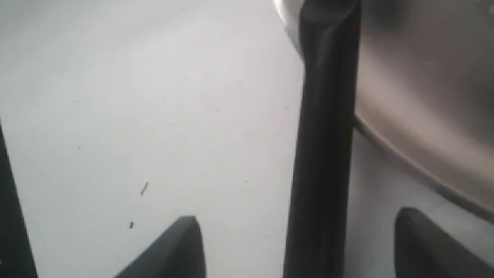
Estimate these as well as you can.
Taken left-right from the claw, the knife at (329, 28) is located 1.1 centimetres right.
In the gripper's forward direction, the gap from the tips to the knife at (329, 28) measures 2.8 centimetres.
